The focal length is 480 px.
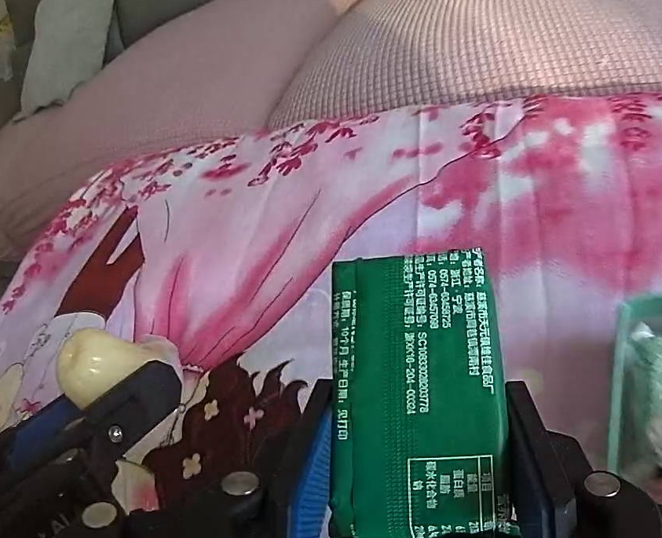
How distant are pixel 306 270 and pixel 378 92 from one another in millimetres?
194

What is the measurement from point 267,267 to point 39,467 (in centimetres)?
19.8

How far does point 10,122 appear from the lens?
1242mm

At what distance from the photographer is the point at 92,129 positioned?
70.1 cm

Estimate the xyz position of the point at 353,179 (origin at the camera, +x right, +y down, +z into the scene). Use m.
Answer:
(0.014, -0.056, 0.302)

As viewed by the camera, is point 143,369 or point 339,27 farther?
point 339,27

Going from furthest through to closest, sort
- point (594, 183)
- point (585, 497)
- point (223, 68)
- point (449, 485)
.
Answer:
point (223, 68) → point (594, 183) → point (449, 485) → point (585, 497)

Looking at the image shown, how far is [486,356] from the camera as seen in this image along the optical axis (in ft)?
0.331

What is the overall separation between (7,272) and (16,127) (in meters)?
0.403

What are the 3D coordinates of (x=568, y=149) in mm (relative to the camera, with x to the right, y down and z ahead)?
(132, -68, 243)

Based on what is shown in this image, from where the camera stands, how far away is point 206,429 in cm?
23.5

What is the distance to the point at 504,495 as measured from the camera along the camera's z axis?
0.280 feet

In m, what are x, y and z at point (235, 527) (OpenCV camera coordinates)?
(-0.017, 0.042, 0.071)

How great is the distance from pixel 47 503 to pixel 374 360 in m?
0.083

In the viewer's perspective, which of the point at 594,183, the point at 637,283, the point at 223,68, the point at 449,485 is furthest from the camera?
the point at 223,68

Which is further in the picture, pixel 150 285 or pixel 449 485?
pixel 150 285

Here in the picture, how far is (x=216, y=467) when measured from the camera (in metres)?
0.219

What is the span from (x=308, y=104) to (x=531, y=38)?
0.210 metres

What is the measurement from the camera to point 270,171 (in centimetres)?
35.3

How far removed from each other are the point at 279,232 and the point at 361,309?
0.196 m

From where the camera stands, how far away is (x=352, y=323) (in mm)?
113

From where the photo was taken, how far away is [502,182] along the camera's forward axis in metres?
0.249

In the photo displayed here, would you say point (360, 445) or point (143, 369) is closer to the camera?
point (360, 445)
